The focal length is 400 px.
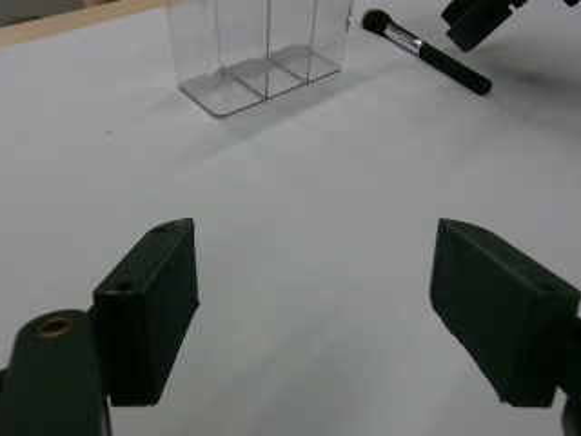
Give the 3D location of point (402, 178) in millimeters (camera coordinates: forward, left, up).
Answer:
(250, -70, 25)

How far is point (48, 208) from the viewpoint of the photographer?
0.215 meters

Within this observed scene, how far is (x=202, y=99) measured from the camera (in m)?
0.280

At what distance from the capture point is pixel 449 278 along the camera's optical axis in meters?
0.095

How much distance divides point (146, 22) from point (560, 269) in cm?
39.5

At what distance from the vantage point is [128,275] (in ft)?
0.240

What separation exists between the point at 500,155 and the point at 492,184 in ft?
0.112

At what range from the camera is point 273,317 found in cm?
18.0

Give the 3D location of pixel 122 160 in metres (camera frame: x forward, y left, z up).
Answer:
(0.245, 0.105, 0.036)

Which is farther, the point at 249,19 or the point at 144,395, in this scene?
the point at 249,19

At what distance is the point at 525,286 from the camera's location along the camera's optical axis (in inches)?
2.77

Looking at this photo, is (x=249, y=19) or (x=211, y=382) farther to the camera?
(x=249, y=19)

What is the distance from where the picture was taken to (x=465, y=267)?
88mm

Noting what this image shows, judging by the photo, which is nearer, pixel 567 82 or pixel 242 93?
pixel 242 93

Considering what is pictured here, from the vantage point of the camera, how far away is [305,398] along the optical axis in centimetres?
15.7

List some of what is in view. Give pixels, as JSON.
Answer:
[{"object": "clear plastic divided box", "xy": [262, 49]}]

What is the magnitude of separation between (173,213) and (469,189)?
180mm

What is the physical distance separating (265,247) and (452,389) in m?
0.107
